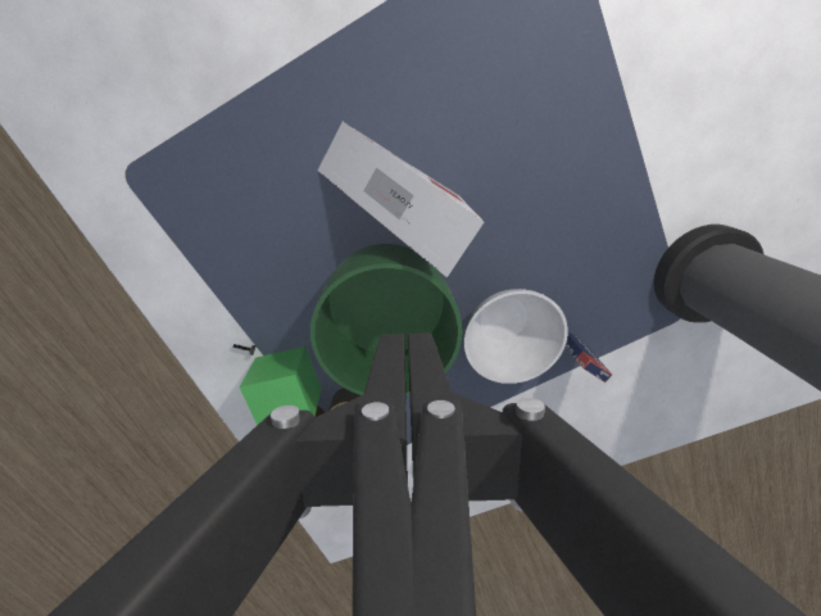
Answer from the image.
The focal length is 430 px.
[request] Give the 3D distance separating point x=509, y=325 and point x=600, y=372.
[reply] 3.5 inches
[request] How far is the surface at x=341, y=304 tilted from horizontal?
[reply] 0 degrees
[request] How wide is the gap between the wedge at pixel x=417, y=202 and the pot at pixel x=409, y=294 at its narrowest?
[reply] 0.5 inches
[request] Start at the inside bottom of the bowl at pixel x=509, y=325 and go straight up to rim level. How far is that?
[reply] 1.6 inches
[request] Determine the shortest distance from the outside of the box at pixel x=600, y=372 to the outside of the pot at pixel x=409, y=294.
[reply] 4.3 inches
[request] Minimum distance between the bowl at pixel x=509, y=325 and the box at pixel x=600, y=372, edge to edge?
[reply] 0.5 inches
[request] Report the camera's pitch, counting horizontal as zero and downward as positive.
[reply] 66 degrees
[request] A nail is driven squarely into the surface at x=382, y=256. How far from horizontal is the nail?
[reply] 2 degrees
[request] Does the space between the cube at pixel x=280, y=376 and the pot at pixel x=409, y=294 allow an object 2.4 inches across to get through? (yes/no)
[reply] no
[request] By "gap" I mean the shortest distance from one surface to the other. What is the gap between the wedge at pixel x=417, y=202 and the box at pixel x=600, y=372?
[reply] 6.2 inches
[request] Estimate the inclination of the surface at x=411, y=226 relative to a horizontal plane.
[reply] 42 degrees
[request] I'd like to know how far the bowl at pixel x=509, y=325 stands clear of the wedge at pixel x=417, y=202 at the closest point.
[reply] 2.4 inches
